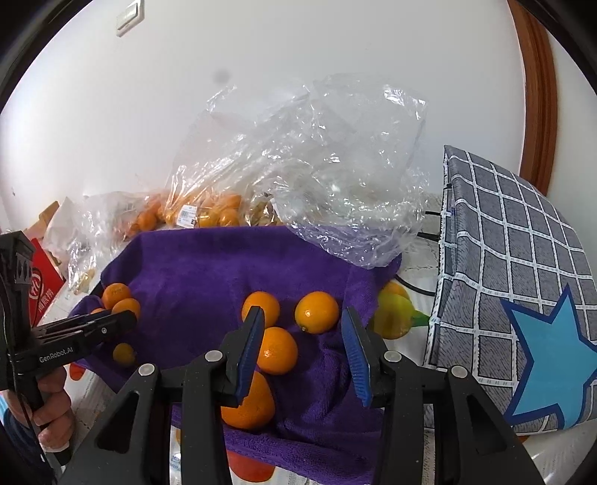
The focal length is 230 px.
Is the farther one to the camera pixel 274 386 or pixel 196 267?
pixel 196 267

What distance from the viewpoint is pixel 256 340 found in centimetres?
9.2

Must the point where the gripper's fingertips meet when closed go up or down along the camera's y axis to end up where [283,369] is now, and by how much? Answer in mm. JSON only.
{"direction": "down", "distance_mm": 43}

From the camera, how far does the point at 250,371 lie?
0.254 ft

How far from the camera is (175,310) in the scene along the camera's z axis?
0.216 meters

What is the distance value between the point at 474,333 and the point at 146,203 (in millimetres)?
534

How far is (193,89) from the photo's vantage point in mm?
309

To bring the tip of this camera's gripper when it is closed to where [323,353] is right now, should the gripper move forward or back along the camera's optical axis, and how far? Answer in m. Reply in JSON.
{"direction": "forward", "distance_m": 0.032}

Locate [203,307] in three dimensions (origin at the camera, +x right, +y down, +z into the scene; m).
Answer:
(-0.102, 0.054, 0.216)

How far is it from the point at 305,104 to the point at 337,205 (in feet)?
0.623

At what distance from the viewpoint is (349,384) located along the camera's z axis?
13.3 centimetres

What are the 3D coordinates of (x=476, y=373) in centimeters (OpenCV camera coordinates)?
(12.0, 8.3, 10.9)

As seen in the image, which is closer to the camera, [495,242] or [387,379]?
[387,379]

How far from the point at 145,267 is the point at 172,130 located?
0.286 m

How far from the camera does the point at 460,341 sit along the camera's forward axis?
0.437 feet

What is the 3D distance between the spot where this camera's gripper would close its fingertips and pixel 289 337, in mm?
35

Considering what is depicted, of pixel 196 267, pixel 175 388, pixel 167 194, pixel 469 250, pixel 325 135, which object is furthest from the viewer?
pixel 167 194

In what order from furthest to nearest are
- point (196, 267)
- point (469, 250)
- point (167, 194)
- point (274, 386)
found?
point (167, 194) > point (196, 267) > point (469, 250) > point (274, 386)

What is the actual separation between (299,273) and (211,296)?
0.097 m

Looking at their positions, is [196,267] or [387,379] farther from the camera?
[196,267]

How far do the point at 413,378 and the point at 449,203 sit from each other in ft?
0.752

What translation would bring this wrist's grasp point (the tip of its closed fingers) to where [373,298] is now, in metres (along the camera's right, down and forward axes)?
(0.051, -0.004, 0.034)

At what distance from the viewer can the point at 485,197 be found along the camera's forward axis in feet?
0.646

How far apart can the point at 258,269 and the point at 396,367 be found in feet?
0.649

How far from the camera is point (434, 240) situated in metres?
0.247

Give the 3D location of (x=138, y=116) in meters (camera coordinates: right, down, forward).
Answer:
(-0.363, -0.303, 0.340)

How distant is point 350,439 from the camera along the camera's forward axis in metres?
0.089
